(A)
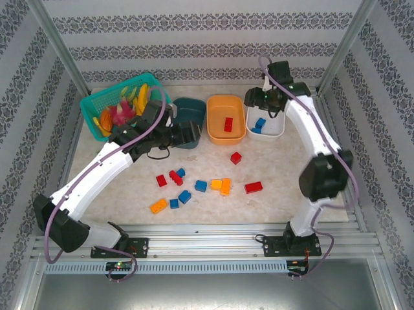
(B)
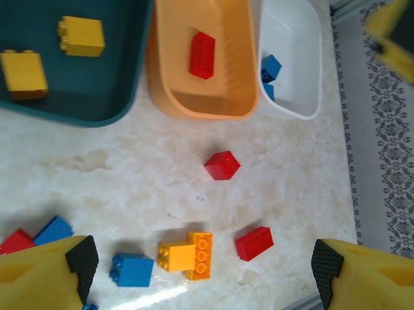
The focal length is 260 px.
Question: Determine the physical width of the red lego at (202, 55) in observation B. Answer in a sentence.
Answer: It measures about 3.6 centimetres.

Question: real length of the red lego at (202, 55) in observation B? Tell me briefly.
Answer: around 6.8 centimetres

